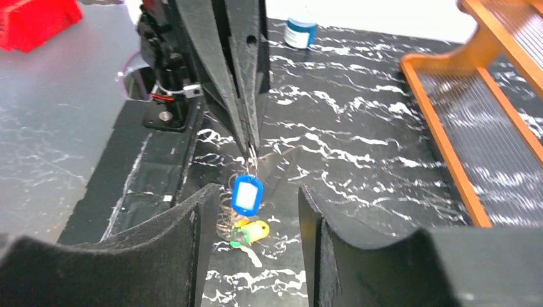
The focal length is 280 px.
Would the gripper be moving toward the yellow key at pixel (254, 231) if it traveled left? Answer in JSON. -> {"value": true}
does moving the yellow key at pixel (254, 231) to the blue key at pixel (247, 194) mean bringing it closer to the camera or farther from the camera? Answer in JSON. -> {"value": "closer"}
